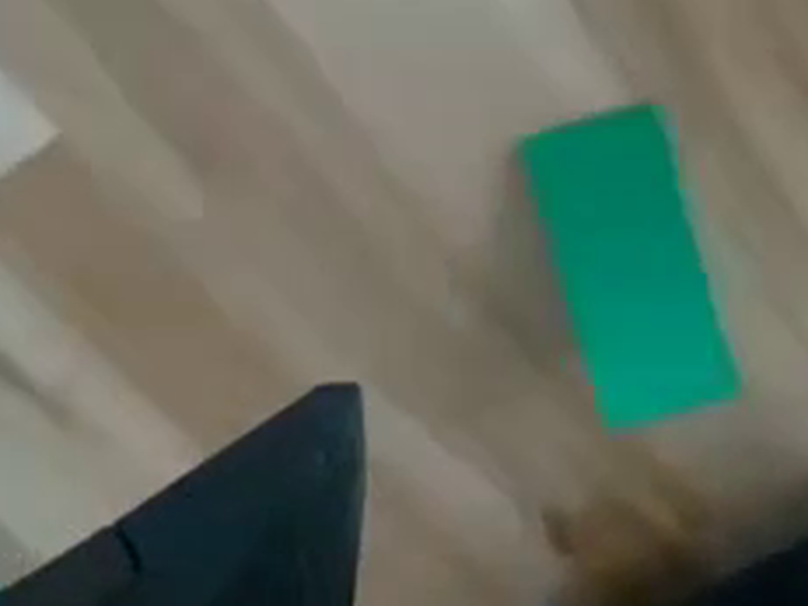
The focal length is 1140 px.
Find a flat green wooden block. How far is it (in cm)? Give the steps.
Pixel: (627, 260)
Edges: (562, 286), (697, 248)
Span in the image = √((697 - 562)² + (286 - 248)²) = 140 px
Physical span ≈ 3.1 cm
Depth = focal length × physical span / span in the image = 1140 × 3.1 / 140 = 25.2 cm
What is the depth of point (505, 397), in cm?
27.7
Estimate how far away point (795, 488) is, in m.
0.30
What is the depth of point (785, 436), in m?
0.29
